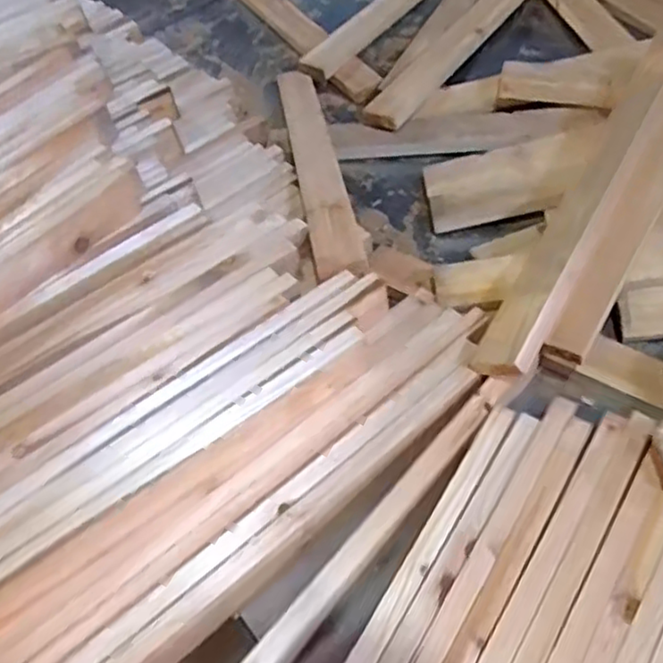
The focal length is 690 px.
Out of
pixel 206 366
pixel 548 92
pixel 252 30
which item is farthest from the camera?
pixel 252 30

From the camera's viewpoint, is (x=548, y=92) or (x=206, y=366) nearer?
(x=206, y=366)

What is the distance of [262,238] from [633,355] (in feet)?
1.248

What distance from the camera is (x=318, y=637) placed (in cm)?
55.8

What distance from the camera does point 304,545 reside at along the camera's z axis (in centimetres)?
59.2

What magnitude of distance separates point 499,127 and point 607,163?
0.209 m

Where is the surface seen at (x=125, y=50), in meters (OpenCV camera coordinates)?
(-0.323, -0.441, 1.078)

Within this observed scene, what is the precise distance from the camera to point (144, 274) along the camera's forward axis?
69.5 centimetres

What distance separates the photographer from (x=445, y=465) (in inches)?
22.93

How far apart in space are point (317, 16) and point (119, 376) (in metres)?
0.856

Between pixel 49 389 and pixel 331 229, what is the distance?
1.027 feet

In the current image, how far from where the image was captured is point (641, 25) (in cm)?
97.6

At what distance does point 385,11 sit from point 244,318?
2.276 ft

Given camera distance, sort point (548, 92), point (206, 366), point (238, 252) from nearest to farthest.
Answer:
point (206, 366), point (238, 252), point (548, 92)

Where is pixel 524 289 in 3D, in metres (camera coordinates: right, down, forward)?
(0.183, -0.039, 0.649)

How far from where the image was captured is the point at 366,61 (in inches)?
41.68

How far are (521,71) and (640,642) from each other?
0.671 m

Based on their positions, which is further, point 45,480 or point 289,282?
point 289,282

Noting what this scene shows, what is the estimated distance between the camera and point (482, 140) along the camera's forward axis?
0.858 meters

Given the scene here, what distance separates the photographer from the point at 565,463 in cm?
56.6

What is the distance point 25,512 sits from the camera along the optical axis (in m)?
0.552

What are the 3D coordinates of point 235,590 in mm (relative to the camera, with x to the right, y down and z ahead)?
(-78, 209, 555)
